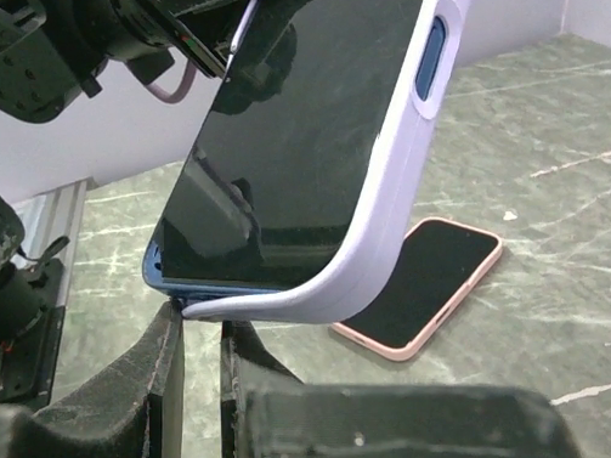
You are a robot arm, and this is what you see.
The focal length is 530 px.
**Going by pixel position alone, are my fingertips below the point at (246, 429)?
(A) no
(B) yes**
(A) no

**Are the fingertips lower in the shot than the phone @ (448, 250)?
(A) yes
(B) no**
(A) yes

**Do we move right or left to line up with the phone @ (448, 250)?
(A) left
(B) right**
(B) right

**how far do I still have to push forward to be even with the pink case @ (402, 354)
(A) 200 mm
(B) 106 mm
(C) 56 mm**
(B) 106 mm

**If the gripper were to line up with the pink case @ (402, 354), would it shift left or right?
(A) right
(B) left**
(A) right

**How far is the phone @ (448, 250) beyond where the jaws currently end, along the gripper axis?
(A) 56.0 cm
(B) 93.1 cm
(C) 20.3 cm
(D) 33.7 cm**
(C) 20.3 cm

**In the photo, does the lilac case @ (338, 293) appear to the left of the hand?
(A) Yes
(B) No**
(B) No

